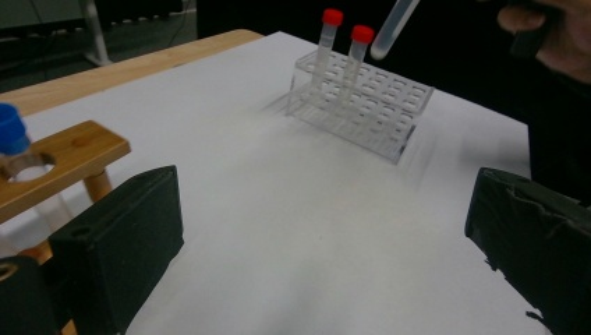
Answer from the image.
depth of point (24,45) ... 63.4 in
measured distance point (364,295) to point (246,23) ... 54.3 in
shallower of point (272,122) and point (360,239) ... point (360,239)
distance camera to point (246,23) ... 53.2 in
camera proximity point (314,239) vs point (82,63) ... point (314,239)
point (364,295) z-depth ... 8.8 in
